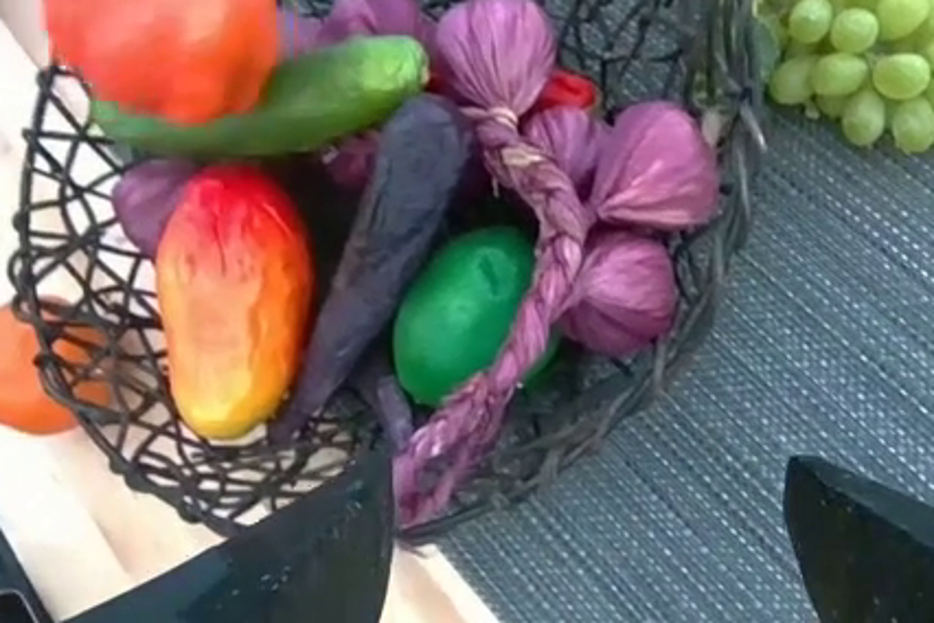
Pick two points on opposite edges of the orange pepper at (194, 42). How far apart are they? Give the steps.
Actual span: about 8.0 cm
Opposite edges: (51, 42), (277, 42)
Span in pixels = 277 - 51 = 226 px
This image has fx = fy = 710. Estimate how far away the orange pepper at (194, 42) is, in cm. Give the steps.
Depth = focal length * actual span / span in pixels = 710 * 8.0 / 226 = 25.1 cm
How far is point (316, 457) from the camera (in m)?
0.33
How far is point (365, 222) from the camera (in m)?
0.27
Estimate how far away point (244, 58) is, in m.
0.26
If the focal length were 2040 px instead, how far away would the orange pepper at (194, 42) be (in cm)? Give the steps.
Depth = focal length * actual span / span in pixels = 2040 * 8.0 / 226 = 72.2 cm
